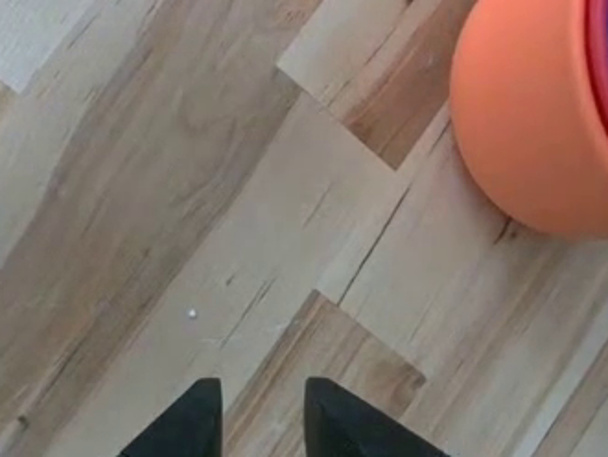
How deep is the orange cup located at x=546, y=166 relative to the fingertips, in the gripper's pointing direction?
Roughly 0.036 metres
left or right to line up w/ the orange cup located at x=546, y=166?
Right
